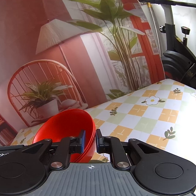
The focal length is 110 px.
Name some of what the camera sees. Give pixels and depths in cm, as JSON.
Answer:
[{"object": "tablecloth", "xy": [155, 114], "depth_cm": 31.6}]

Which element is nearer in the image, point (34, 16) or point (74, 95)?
point (34, 16)

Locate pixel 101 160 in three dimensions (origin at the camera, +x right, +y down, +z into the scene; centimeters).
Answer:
(1.0, 15.8, 25.9)

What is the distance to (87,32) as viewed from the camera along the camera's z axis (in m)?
0.47

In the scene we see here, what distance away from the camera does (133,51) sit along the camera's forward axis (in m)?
0.54

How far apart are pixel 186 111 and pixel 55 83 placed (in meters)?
0.58

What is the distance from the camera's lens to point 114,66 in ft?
1.86

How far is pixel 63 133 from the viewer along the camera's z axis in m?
0.19

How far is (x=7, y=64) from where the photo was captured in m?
0.42

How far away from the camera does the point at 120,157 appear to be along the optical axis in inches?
2.43

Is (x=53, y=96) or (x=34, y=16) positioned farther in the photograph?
(x=53, y=96)

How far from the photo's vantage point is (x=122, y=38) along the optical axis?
50.6cm

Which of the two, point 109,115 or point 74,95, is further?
point 74,95

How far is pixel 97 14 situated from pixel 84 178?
0.60m

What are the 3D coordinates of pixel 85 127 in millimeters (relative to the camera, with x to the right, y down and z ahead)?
(-19, 44, 168)

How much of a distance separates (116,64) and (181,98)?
1.168 feet

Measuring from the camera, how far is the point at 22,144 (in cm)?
43.7

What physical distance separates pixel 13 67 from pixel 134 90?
0.67 m
